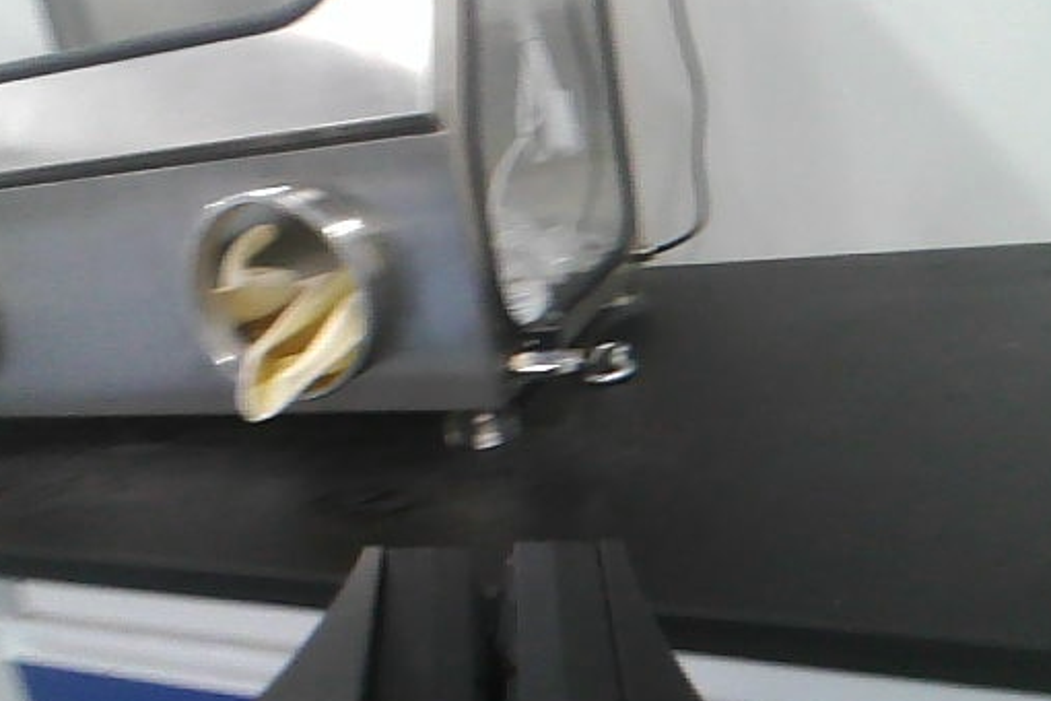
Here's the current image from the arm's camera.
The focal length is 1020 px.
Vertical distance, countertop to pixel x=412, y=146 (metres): 0.215
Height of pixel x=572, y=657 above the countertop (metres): 0.205
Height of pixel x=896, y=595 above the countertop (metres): 0.000
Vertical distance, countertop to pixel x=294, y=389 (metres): 0.071
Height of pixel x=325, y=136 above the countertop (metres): 0.230
